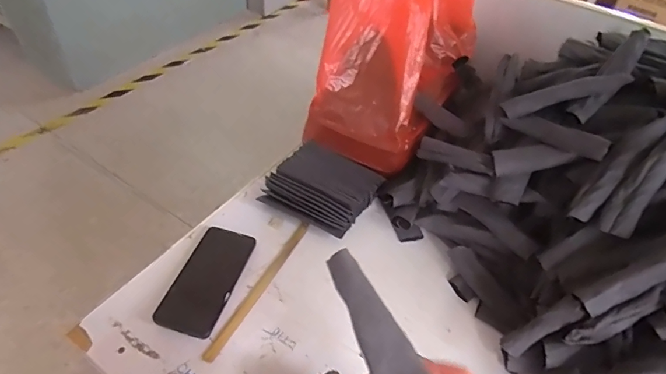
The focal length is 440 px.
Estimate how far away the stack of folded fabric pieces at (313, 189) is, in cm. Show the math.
Edge pixels: (276, 166), (365, 209)
True size across the line of sight ≈ 16.0 cm
Apparent size = √((365 - 276)² + (209 - 166)²) = 99 px
Distance from the camera = focal length · true size / apparent size = 440 · 16.0 / 99 = 71.1 cm
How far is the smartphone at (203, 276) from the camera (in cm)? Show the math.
Edge pixels: (231, 231), (178, 332)
True size across the line of sight ≈ 16.0 cm
Apparent size = √((231 - 178)² + (332 - 231)²) = 114 px
Distance from the camera = focal length · true size / apparent size = 440 · 16.0 / 114 = 61.8 cm
